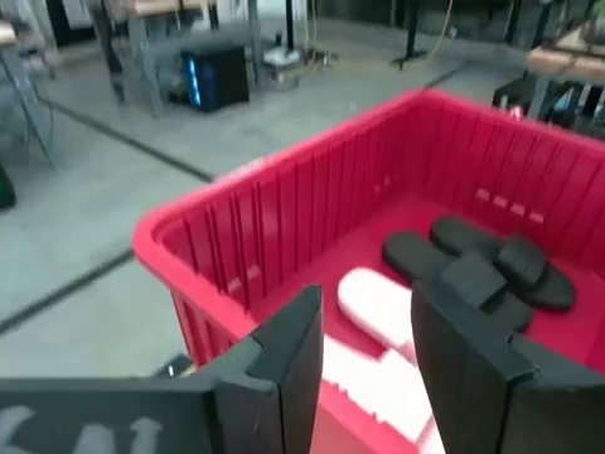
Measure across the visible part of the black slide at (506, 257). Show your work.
True span ~ 23.1 cm
Opposite edges: (443, 218), (574, 300)
Apparent span = sqrt((574 - 443)**2 + (300 - 218)**2) = 155 px
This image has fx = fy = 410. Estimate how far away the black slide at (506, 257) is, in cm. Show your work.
Depth = focal length * true span / apparent span = 410 * 23.1 / 155 = 61.1 cm
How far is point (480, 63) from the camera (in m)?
4.804
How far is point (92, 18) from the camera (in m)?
3.219
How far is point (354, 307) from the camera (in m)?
0.562
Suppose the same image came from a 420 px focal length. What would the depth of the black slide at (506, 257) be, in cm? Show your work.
Depth = focal length * true span / apparent span = 420 * 23.1 / 155 = 62.6 cm
